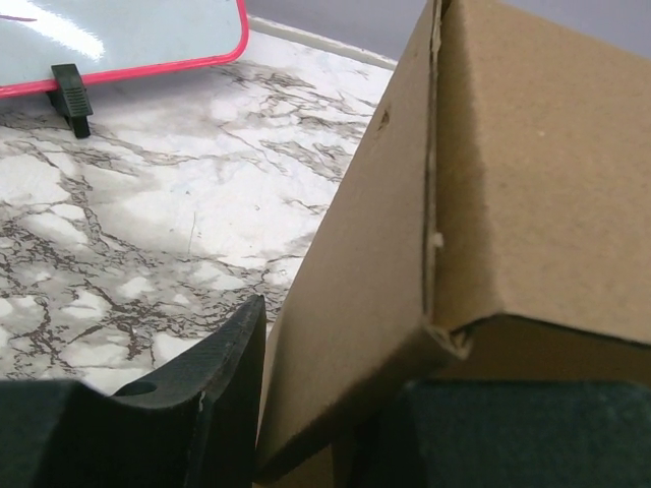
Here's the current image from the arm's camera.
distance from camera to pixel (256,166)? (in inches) 11.9 in
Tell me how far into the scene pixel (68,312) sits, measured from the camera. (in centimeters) 20.3 cm
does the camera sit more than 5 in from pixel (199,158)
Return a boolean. true
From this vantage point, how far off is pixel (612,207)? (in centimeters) 4.9 cm
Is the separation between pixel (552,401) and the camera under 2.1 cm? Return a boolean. false
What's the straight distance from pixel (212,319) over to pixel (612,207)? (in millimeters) 200 mm
